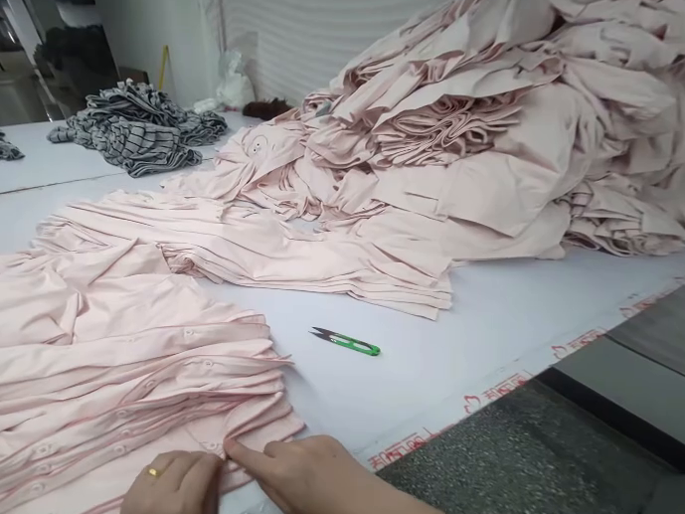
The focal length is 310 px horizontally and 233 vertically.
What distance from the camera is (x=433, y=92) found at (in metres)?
0.66

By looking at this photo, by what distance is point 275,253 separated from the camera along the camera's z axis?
0.60 metres

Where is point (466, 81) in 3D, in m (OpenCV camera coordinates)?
(0.178, -0.364, 0.634)

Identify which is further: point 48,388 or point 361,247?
point 361,247

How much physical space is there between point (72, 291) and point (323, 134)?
2.386 ft

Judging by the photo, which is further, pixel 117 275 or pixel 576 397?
pixel 576 397

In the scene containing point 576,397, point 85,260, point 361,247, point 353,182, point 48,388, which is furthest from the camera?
point 576,397

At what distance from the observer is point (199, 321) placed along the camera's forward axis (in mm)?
413

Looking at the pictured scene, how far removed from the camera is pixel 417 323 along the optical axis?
1.768 ft

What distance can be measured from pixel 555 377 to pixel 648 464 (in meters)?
0.43

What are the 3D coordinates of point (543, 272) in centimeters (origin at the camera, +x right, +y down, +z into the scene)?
(36.4, 4.9, 75.1)

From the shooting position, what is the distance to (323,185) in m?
0.86

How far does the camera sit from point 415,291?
23.27 inches

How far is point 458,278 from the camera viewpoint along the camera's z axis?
67.7cm

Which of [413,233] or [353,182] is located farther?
[353,182]

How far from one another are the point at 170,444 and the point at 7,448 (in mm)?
174

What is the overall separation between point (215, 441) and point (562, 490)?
4.751 ft

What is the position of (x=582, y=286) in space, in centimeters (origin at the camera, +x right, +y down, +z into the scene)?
(41.2, 8.2, 72.7)

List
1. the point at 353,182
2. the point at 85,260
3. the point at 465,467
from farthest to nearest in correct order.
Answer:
1. the point at 465,467
2. the point at 353,182
3. the point at 85,260

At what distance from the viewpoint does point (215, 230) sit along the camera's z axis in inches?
22.20

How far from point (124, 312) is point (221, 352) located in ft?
0.58

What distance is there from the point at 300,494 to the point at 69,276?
507 millimetres

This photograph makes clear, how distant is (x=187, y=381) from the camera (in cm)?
31.9
